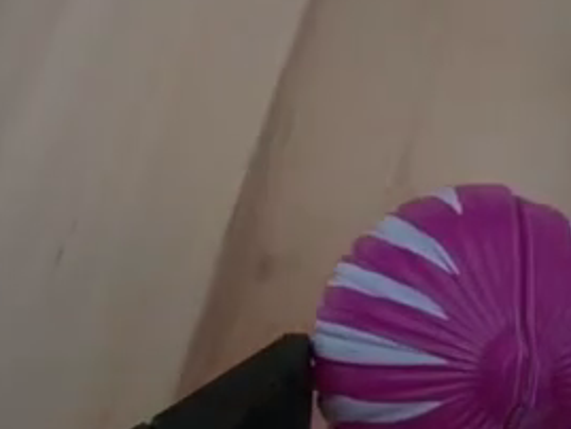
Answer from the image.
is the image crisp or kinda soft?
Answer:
soft, a bit blurry
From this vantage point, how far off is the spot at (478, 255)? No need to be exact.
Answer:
10 cm
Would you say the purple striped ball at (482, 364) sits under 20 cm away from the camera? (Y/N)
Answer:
Y
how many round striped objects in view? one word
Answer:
one
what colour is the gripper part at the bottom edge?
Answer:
black
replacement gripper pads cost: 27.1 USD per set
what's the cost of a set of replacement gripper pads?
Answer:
27.1 USD
